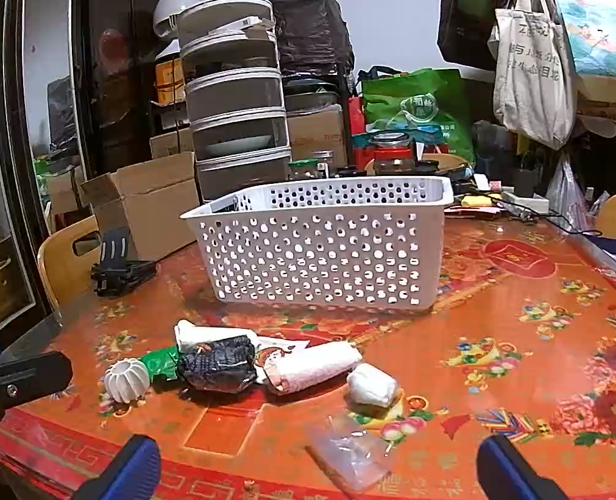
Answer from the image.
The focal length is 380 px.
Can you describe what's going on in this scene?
A table with a bright orange-red floral covering holds a pale perforated basket, with several small rolled or wrapped items and a clear plastic packet in front of it. Behind the table is a cluttered room with stacked containers, cardboard boxes and hanging bags. Dark gripper parts show at the edges of the view.
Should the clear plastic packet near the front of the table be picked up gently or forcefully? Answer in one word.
Gently
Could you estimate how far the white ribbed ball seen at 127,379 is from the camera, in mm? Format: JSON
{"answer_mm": 285}
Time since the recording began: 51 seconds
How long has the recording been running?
51 seconds
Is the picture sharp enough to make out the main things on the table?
Yes, the main items are easy to make out, though the image is a little soft and grainy.
